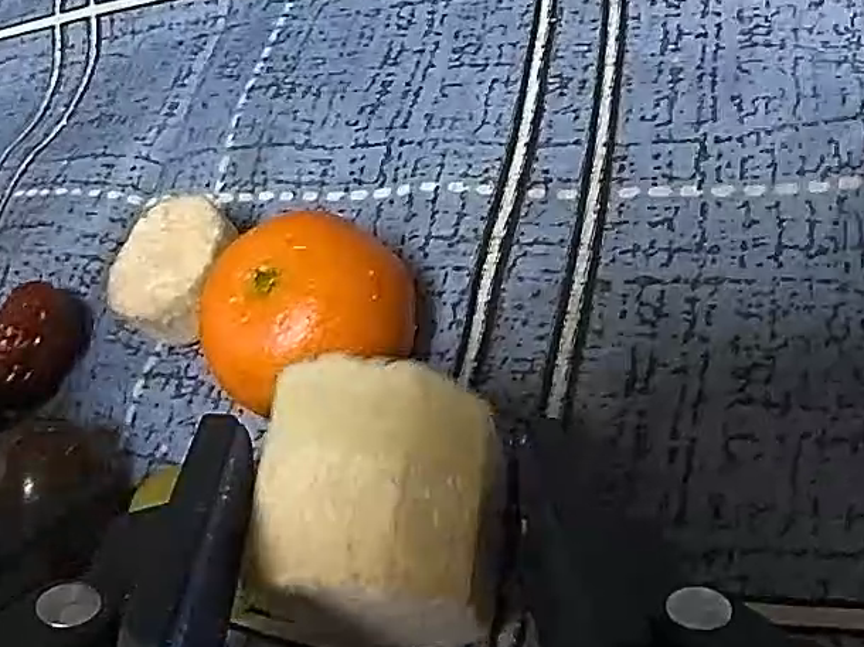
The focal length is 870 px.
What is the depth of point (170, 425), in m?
0.160
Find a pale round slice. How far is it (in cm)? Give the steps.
Position in the image: (160, 268)
Edges: (142, 330), (194, 195)
Size in pixels = √((194 − 142)² + (330 − 195)²) = 145 px
Real size ≈ 2.9 cm
Distance from the camera = focal length × real size / size in pixels = 870 × 2.9 / 145 = 17.4 cm
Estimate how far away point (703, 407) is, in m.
0.120
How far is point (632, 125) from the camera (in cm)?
15.5
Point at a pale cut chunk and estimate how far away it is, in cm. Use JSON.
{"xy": [373, 506], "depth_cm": 9.9}
